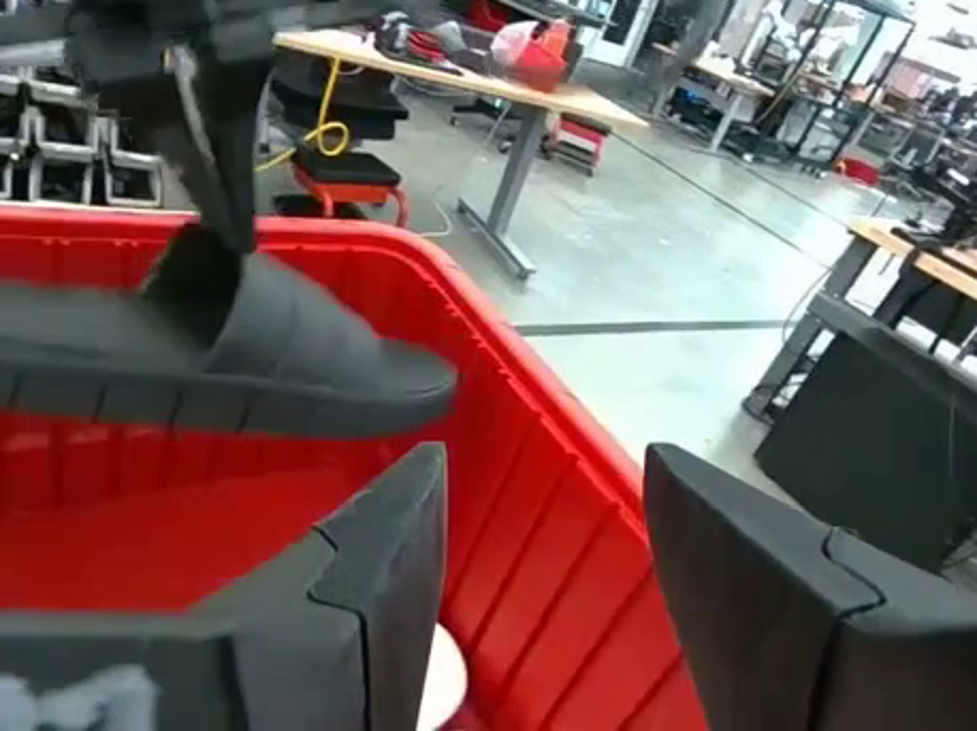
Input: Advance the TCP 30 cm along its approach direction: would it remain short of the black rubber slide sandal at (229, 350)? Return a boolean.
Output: false
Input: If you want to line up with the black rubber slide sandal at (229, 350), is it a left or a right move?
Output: left
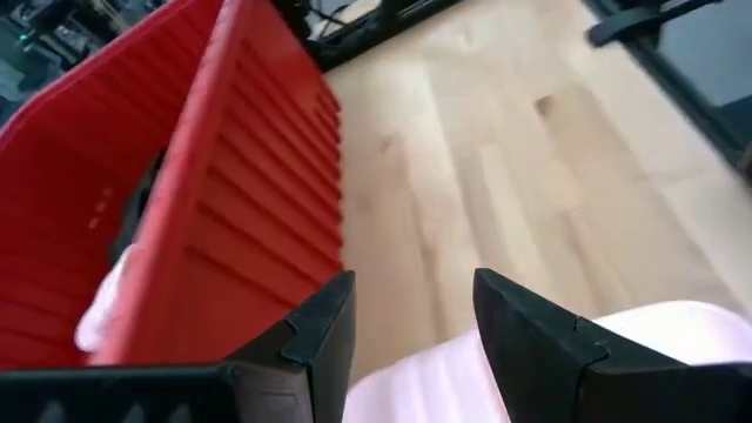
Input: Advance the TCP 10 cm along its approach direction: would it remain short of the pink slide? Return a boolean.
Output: false
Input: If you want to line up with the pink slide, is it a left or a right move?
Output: right
